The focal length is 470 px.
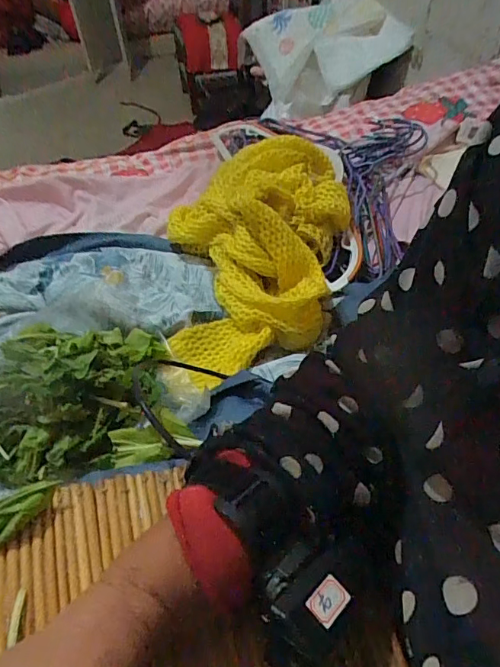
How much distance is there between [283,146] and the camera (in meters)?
0.622

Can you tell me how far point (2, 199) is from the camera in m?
0.740

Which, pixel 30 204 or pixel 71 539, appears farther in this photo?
pixel 30 204

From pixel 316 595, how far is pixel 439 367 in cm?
12.3

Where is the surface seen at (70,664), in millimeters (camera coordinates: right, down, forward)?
(-68, 126, 178)

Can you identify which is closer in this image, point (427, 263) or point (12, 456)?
point (427, 263)

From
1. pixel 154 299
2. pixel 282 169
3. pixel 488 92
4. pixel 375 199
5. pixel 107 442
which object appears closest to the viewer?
pixel 107 442

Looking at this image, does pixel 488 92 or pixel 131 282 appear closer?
pixel 131 282

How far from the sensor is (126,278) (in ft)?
1.879

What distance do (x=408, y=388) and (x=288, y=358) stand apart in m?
0.243

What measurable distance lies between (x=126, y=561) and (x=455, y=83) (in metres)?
1.018

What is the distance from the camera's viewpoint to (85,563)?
26.9 cm

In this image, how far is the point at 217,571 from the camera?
0.725 feet

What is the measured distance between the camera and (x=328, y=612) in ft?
0.702

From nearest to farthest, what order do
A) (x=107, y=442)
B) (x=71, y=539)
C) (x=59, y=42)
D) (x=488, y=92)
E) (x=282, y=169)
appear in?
(x=71, y=539)
(x=107, y=442)
(x=282, y=169)
(x=488, y=92)
(x=59, y=42)

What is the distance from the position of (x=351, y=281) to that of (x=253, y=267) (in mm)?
121

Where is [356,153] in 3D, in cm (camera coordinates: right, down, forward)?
(15.7, -26.5, 69.1)

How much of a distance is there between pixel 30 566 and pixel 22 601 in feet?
0.058

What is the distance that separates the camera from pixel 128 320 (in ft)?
1.665

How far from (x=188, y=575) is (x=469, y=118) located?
0.867 meters

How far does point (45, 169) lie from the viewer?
0.852 m

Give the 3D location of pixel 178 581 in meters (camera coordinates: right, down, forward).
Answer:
(-0.032, 0.113, 0.213)

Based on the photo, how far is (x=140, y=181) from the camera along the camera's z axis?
2.554 ft
